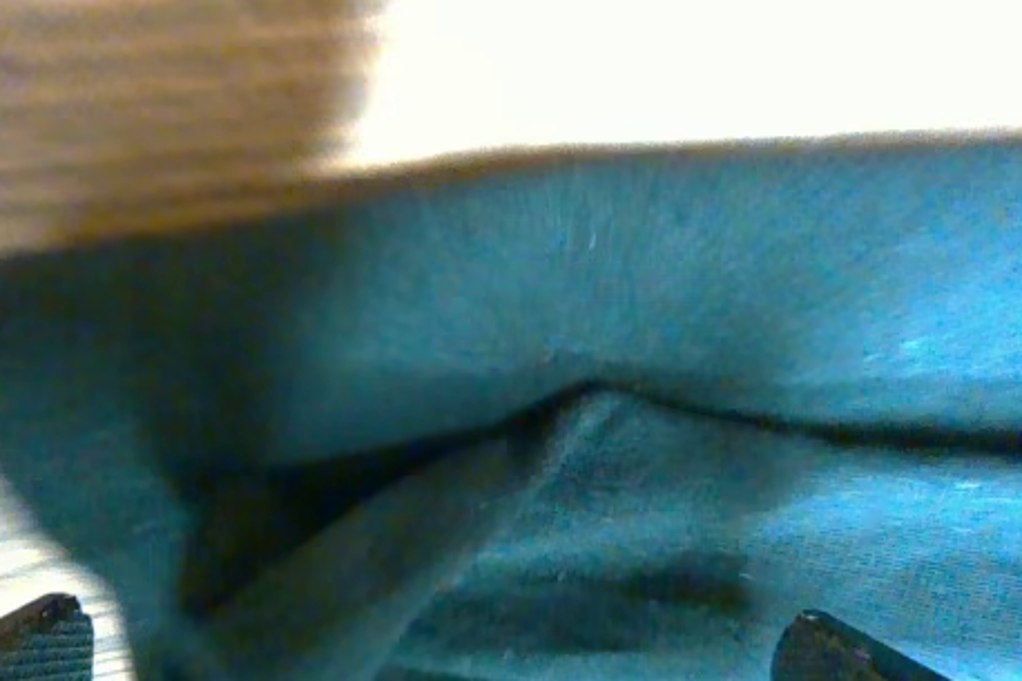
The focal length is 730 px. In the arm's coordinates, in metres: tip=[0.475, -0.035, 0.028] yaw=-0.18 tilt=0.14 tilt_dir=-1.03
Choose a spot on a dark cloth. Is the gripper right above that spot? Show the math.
Dark cloth: pixel (463, 440)
Where the gripper would land: (414, 478)
Offset right in the picture ≈ 0.008 m
Offset up in the picture ≈ 0.006 m
Picture right, in the arm's axes = (cos(yaw), sin(yaw)) = (cos(-0.18), sin(-0.18)) = (0.984, -0.179)
Picture up, in the arm's axes = (-sin(yaw), cos(yaw)) = (0.179, 0.984)
Move = offset right × picture right + offset up × picture up = 0.008 × (0.984, -0.179) + 0.006 × (0.179, 0.984) = (0.009, 0.004) m
New position = tip + move = (0.475, -0.035) + (0.009, 0.004) = (0.484, -0.031) m
Length of the move = √(0.009² + 0.004²) = 0.010 m
Lined up (within 0.02 m)? 0.010 < 0.02, so yes
